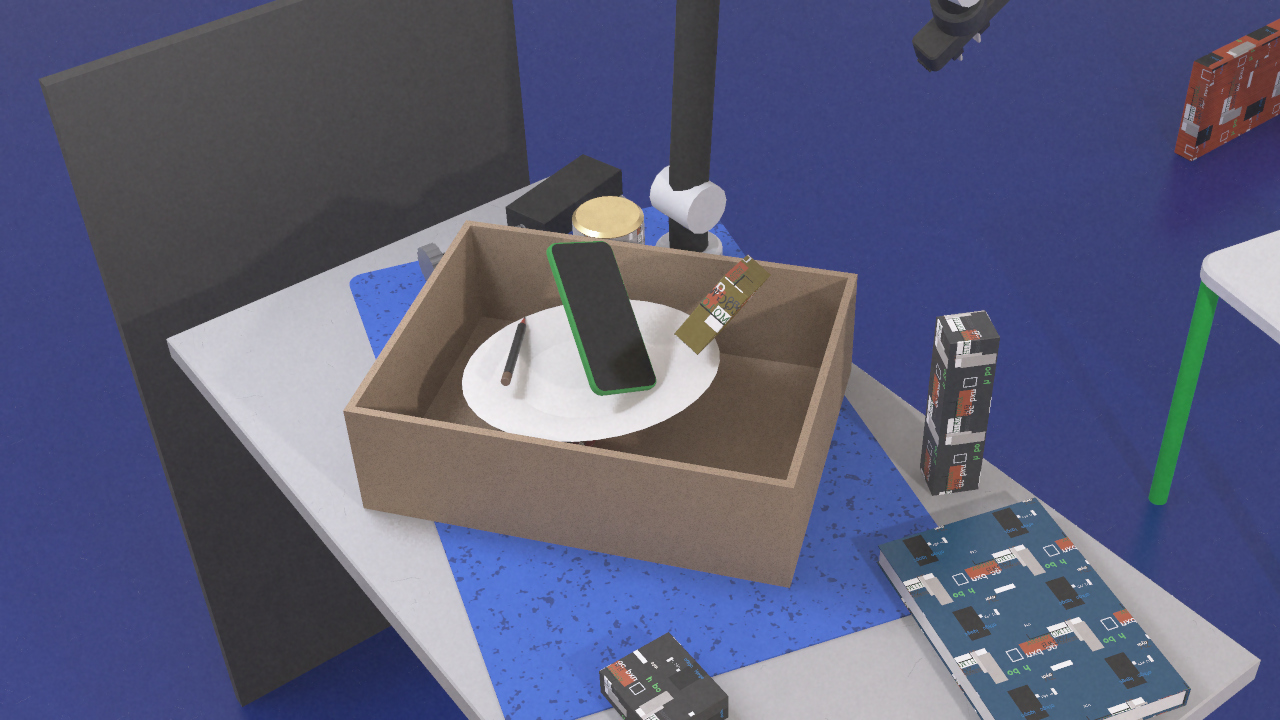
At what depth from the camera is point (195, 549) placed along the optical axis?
200.4 centimetres

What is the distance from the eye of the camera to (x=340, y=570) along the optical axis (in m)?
2.188

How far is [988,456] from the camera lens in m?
2.548

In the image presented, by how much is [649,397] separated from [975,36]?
2.286 ft

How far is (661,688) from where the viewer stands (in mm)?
1223

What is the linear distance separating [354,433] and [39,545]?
132.5 cm

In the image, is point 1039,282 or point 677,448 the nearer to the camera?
point 677,448

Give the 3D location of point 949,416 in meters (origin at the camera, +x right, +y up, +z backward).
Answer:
(0.271, -0.049, -1.358)

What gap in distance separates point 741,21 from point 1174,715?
2.754 metres

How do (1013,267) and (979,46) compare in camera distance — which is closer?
(1013,267)

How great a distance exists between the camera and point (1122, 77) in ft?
11.400

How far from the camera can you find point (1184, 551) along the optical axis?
2372mm

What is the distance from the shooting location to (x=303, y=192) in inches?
71.85

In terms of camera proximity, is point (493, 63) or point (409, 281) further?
point (493, 63)

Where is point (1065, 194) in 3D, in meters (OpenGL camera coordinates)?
(0.857, 0.333, -3.126)

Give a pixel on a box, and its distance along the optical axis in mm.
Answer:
[722, 304], 1394 mm

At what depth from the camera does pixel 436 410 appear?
152.8 centimetres

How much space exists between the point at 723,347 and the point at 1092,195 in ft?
5.840
